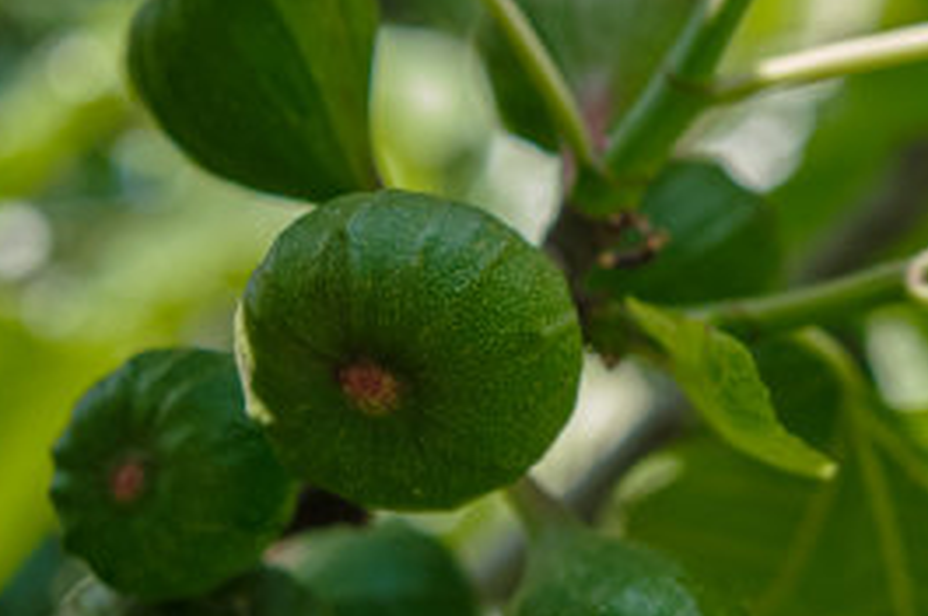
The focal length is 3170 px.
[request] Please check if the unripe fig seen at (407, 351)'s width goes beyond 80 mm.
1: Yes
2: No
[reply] 2
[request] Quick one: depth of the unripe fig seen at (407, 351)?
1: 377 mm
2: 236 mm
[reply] 1
